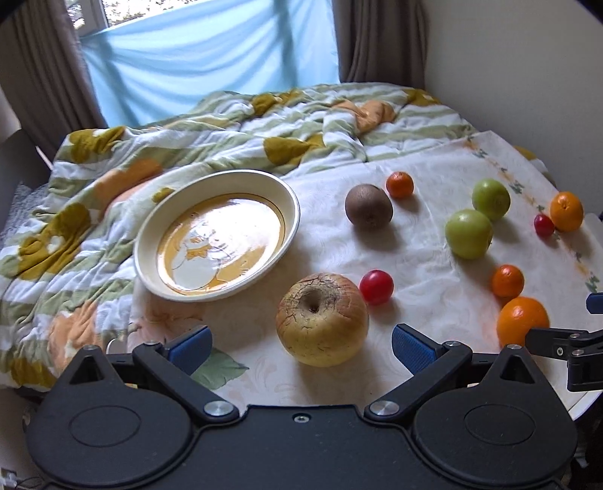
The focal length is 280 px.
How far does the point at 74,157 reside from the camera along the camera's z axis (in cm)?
72.1

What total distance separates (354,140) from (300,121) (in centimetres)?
27.0

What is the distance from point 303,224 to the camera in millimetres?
320

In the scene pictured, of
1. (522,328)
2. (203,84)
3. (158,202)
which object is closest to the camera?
(522,328)

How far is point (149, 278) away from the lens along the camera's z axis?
0.261m

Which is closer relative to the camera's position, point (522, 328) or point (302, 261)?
point (522, 328)

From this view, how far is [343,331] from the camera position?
0.593 feet

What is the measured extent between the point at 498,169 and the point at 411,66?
1.161 m

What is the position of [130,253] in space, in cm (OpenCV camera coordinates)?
(-41.4, -2.4, 59.4)

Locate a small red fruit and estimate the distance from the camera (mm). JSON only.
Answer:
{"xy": [375, 287], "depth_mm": 237}

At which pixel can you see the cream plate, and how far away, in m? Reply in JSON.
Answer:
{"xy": [216, 235], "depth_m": 0.317}

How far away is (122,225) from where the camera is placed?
0.612 meters

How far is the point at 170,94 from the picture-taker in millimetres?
1151

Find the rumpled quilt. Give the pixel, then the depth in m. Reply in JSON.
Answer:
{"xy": [75, 210], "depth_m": 0.651}

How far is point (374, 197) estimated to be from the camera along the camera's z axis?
28.3 centimetres

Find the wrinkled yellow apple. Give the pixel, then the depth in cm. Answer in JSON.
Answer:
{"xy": [322, 320], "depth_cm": 18.3}

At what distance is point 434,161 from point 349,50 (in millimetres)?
1151

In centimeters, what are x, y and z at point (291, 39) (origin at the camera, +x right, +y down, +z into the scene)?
(-5.1, -114.6, 109.9)

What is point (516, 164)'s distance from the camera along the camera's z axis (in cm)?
36.0

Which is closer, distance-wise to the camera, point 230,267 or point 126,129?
point 230,267

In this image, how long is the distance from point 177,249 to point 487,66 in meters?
1.206
